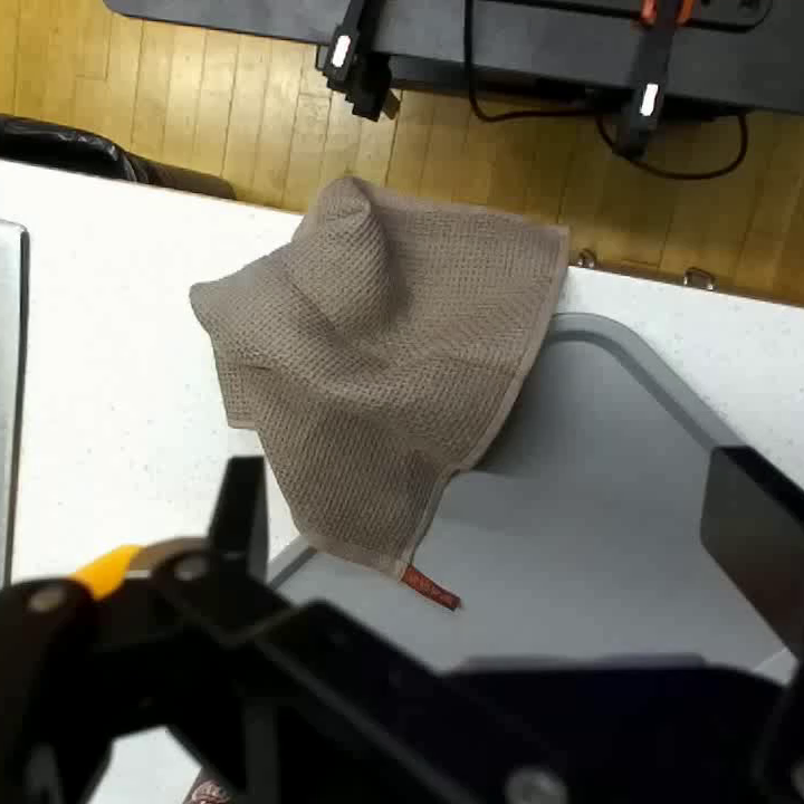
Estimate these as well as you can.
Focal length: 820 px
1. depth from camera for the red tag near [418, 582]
~59.6 cm
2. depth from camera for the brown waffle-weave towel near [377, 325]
~53.4 cm
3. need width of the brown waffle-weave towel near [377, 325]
~21.9 cm
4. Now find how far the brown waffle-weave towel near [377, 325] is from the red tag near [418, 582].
~19.6 cm
